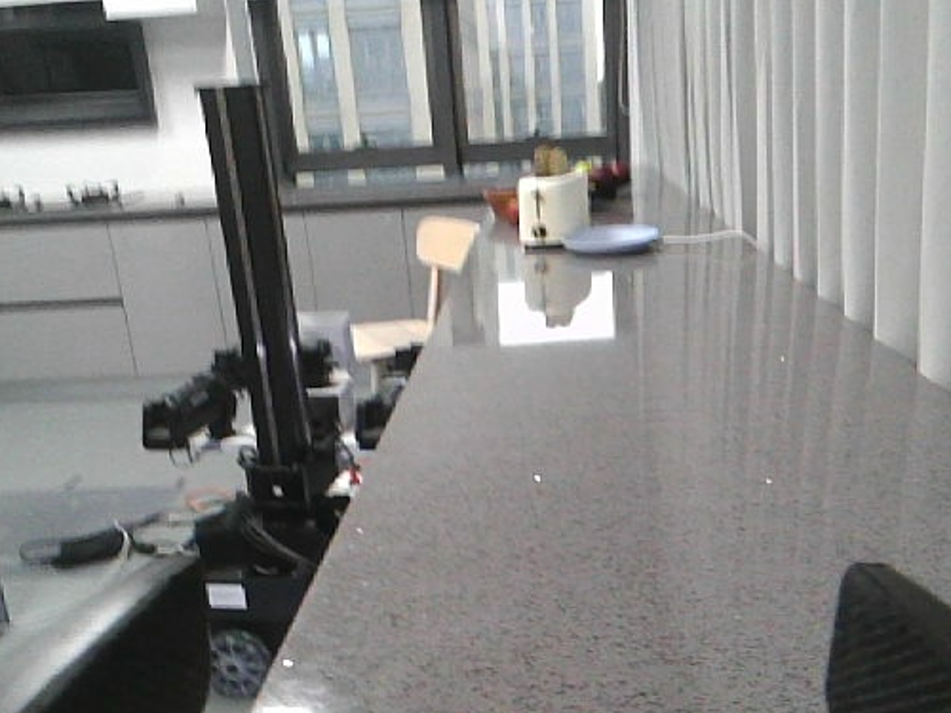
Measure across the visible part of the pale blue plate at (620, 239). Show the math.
Physical span ≈ 22.4 cm
Edges: (563, 239), (657, 239)
Span in the image = 657 - 563 = 94 px
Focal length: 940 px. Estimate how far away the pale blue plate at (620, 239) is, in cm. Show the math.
Depth = focal length × physical span / span in the image = 940 × 22.4 / 94 = 224.0 cm
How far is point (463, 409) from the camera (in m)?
1.163
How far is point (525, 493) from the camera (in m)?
0.909
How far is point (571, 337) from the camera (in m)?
1.466
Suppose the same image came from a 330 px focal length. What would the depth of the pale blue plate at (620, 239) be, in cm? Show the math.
Depth = focal length × physical span / span in the image = 330 × 22.4 / 94 = 78.6 cm
